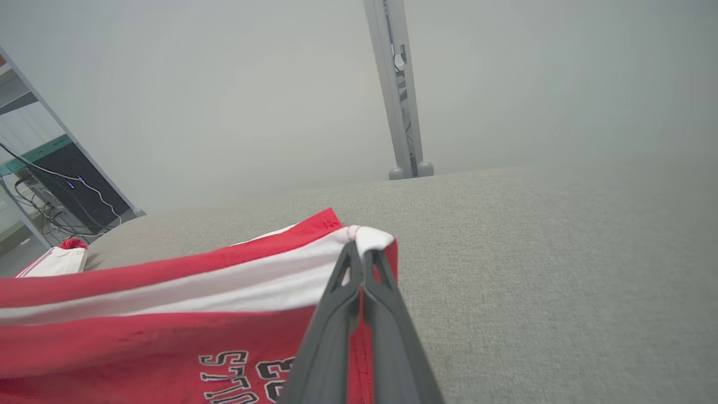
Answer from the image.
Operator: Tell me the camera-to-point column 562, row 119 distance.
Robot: about 57.1 centimeters
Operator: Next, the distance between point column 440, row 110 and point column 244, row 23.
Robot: about 45.7 centimeters
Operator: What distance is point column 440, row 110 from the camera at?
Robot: about 61.9 centimeters
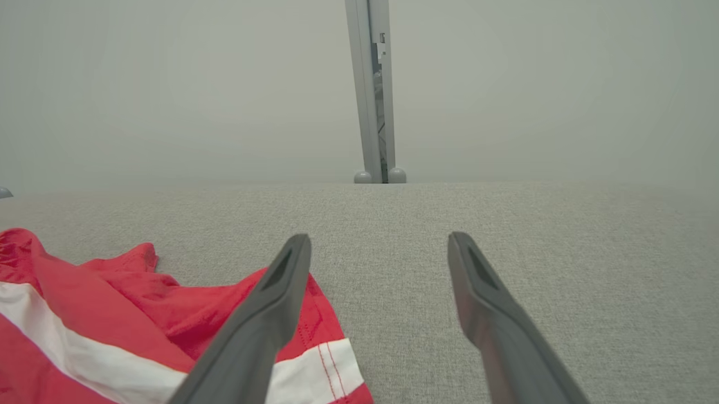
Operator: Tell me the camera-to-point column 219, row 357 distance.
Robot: about 6.5 centimeters
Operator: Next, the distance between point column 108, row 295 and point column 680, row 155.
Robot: about 89.7 centimeters
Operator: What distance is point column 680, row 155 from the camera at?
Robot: about 62.4 centimeters
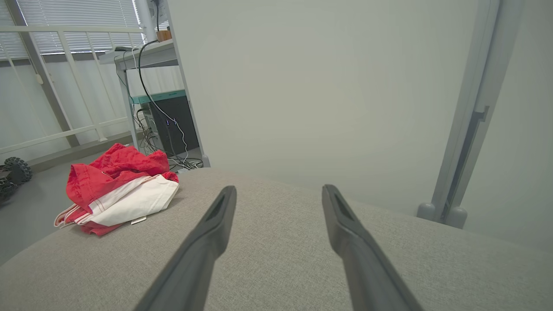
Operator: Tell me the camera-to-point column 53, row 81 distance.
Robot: about 174.6 centimeters
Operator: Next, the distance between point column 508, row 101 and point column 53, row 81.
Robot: about 282.5 centimeters
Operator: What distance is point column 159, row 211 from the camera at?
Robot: about 40.6 centimeters
